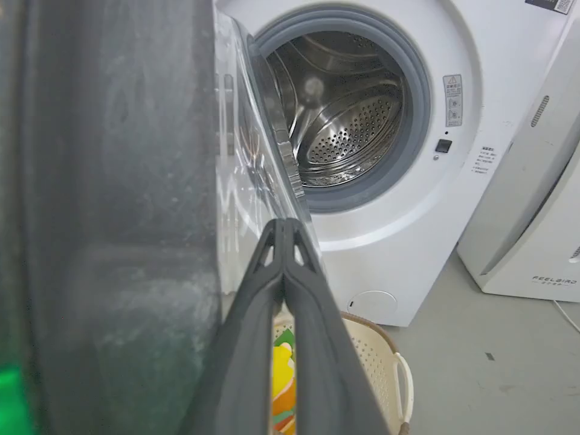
<question>Let me know whether the white appliance located at (558, 180) is farther from the camera than 1000 mm. Yes or no?</question>
<answer>no</answer>
